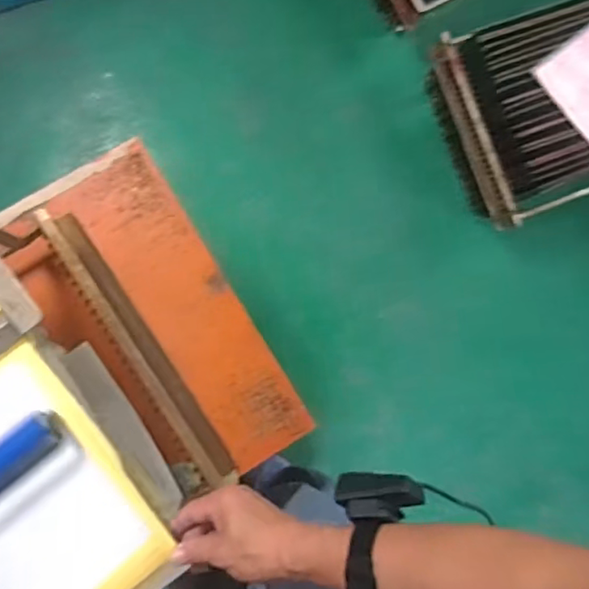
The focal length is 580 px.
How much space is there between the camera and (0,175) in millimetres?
1409

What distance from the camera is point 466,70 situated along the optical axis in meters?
1.115

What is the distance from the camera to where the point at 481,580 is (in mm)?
397

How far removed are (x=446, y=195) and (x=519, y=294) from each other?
11.57 inches

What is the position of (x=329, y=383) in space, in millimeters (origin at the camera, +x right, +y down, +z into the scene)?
(77, 194, 1323)

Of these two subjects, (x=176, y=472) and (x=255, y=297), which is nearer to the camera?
(x=176, y=472)

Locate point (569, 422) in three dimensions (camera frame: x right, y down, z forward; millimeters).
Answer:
(674, 307, 1494)

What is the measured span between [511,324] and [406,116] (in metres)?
0.555

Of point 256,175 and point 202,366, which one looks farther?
point 256,175

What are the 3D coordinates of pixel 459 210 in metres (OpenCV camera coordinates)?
(0.388, -0.203, 1.371)

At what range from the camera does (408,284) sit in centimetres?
137.8

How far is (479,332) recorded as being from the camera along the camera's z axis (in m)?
1.402

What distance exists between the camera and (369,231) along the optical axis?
1357 mm

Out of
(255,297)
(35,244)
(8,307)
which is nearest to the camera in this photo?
(8,307)

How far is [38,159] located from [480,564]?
1.390 meters

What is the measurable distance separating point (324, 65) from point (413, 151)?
29.7 cm

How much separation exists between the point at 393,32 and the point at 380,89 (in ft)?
0.495

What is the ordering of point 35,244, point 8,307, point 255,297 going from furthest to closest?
point 255,297 > point 35,244 > point 8,307

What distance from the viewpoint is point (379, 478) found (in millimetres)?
509

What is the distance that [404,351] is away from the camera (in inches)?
54.20

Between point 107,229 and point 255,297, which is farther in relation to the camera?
point 255,297

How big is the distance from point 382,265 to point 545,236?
392mm

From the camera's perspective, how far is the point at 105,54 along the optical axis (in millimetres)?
1347
